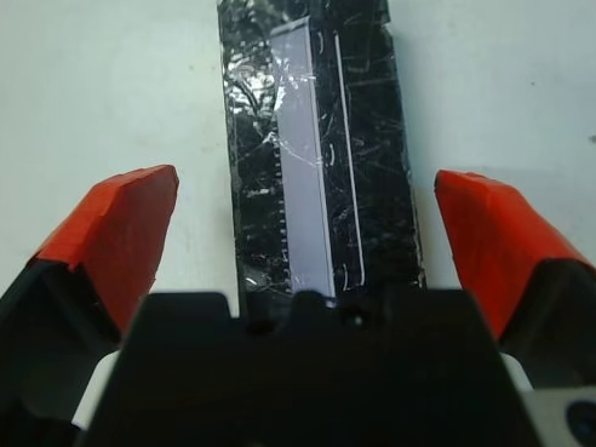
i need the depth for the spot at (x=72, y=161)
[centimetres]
Approximately 15.8 cm.

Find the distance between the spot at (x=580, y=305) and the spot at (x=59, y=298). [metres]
Close to 0.101 m.

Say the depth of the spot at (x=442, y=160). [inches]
Looks like 5.3 in.

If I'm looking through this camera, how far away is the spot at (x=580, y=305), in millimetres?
Looks like 67 mm.

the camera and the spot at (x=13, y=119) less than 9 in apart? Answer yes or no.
Yes

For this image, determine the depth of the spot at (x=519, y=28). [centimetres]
It's about 13.3 cm away.

